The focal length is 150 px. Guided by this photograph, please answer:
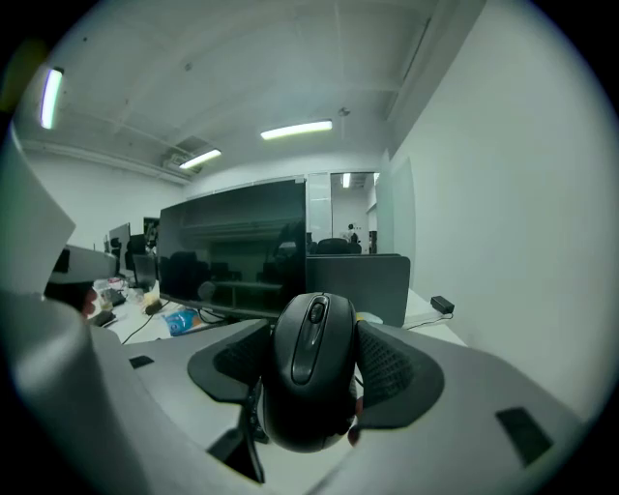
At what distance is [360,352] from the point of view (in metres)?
0.090

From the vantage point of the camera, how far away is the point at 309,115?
2763 millimetres

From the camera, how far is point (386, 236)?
273.3cm

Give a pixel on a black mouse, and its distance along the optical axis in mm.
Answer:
[312, 372], 70 mm

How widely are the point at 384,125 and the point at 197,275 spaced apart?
445.9cm

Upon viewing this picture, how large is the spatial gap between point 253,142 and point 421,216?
4.215 meters

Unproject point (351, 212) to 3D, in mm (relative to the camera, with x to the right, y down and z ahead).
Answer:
(985, -838, 3419)

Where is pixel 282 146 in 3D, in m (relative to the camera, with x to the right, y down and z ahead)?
(-0.713, -2.557, 3.265)

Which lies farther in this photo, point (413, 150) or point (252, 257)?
point (413, 150)

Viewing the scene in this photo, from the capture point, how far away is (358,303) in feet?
1.388

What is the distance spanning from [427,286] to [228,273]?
6.992 ft

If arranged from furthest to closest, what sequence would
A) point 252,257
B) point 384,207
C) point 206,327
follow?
point 384,207 → point 206,327 → point 252,257

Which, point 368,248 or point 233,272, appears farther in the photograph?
point 368,248

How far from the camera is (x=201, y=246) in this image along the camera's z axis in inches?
16.51

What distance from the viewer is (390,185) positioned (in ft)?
8.635

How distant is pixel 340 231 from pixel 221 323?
3253mm

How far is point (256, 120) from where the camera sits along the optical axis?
2.748 meters

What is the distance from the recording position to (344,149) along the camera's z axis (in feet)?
10.013
